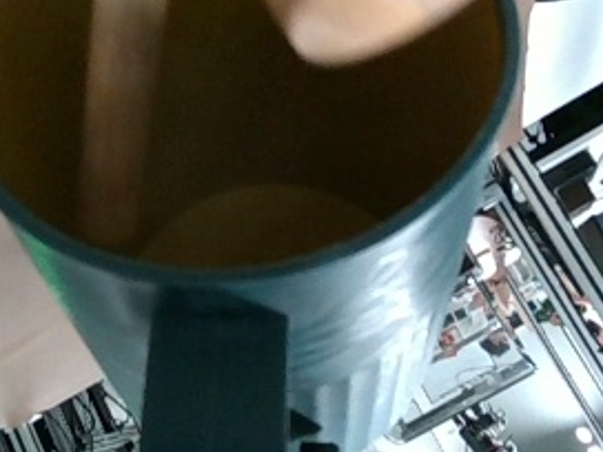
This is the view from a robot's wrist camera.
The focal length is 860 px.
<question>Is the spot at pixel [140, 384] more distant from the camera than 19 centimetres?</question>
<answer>no</answer>
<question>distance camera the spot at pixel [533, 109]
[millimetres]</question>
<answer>approximately 1560 millimetres</answer>
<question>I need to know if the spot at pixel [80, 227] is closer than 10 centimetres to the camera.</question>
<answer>no</answer>
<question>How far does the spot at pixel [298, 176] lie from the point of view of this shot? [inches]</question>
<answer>approximately 7.8 inches</answer>
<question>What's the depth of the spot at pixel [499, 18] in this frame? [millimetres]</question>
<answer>approximately 124 millimetres</answer>
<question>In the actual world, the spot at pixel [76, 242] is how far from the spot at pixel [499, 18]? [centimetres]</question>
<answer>approximately 6.7 centimetres</answer>
